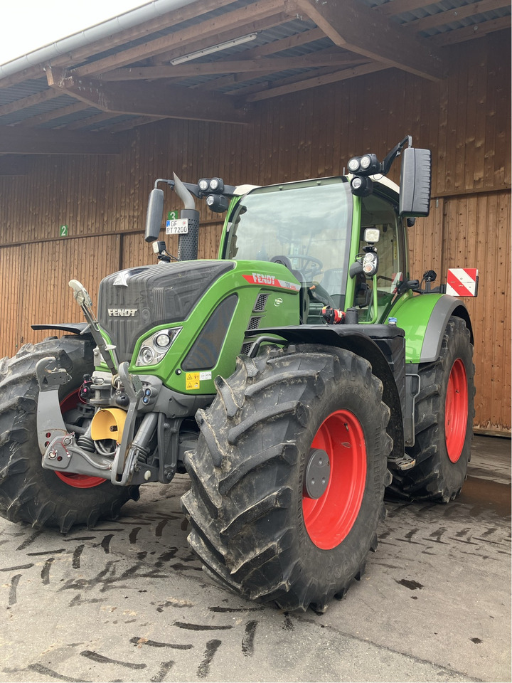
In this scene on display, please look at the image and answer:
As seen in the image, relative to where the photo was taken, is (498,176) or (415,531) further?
(498,176)

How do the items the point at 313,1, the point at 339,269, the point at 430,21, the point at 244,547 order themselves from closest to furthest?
1. the point at 244,547
2. the point at 339,269
3. the point at 313,1
4. the point at 430,21

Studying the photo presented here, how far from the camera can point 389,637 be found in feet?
8.80

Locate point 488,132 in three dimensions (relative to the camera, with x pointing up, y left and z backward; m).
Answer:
(2.80, -3.13, -8.23)

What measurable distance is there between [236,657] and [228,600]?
50 cm

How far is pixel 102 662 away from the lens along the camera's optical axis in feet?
7.88

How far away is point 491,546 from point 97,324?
2837 mm

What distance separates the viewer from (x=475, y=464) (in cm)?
655

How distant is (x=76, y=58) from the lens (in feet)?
26.9

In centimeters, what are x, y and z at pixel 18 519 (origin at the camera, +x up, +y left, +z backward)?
(-107, 143, -369)

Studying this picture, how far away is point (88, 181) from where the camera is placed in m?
13.2

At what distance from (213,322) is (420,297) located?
2.41 m

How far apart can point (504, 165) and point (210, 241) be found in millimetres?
5175

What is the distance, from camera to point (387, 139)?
29.9 ft

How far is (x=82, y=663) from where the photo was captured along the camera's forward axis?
7.85 ft

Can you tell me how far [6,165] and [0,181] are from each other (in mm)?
841

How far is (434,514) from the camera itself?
15.0 feet

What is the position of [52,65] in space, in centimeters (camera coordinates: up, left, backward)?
(382, 282, -848)

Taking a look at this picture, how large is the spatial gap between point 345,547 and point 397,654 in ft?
2.07

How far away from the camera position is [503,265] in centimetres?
820

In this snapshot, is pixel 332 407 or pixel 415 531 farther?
pixel 415 531

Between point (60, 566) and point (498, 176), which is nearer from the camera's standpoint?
point (60, 566)

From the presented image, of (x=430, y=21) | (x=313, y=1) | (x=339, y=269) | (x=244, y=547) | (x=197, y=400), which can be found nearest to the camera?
(x=244, y=547)
